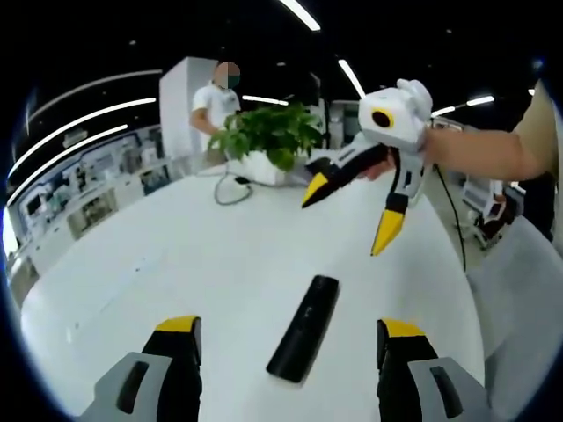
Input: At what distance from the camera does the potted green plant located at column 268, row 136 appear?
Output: The camera is 499 millimetres from the potted green plant located at column 268, row 136.
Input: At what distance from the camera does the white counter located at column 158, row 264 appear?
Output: The camera is 308 millimetres from the white counter located at column 158, row 264.
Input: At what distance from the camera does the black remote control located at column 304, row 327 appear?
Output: The camera is 195 millimetres from the black remote control located at column 304, row 327.
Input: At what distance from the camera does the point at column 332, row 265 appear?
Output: The camera is 297 millimetres from the point at column 332, row 265.
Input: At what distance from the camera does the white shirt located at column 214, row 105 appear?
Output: The camera is 1011 millimetres from the white shirt located at column 214, row 105.
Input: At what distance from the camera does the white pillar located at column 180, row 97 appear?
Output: The camera is 1633 millimetres from the white pillar located at column 180, row 97.
